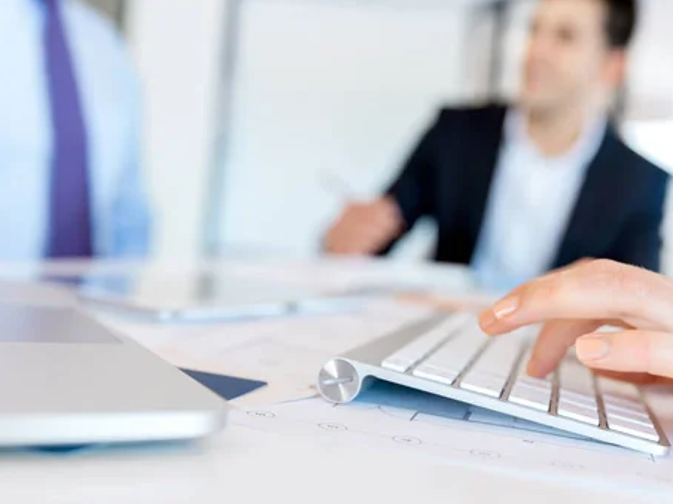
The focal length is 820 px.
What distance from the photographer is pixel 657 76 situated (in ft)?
13.7

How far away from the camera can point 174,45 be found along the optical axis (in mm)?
4808

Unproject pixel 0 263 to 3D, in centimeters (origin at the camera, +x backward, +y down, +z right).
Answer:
(-112, 2, -45)

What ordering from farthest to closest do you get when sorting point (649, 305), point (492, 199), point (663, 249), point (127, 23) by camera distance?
point (127, 23) → point (492, 199) → point (663, 249) → point (649, 305)

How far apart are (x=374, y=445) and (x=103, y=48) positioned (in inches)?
65.7

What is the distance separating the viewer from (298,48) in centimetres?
507

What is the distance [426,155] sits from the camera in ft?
6.73

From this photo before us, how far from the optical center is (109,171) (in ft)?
5.81

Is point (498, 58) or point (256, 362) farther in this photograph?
point (498, 58)

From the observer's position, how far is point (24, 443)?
0.95 feet

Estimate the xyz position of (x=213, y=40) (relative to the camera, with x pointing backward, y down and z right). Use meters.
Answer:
(-4.89, -1.24, -0.72)

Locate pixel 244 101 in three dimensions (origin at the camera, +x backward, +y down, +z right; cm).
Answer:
(-509, -92, -56)

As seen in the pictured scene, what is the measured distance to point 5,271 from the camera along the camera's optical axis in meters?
1.00

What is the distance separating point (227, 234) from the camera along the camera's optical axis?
5149 mm

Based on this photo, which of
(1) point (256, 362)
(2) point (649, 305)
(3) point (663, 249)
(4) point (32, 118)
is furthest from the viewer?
(4) point (32, 118)

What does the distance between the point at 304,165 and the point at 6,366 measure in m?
4.80

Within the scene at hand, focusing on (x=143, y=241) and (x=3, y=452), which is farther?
(x=143, y=241)

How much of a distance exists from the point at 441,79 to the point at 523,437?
4780 millimetres

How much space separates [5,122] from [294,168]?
11.9ft

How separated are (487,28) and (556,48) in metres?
2.78

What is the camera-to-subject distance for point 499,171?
6.32 ft

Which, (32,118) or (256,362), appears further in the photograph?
(32,118)

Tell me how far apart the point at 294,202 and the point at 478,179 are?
3262 millimetres
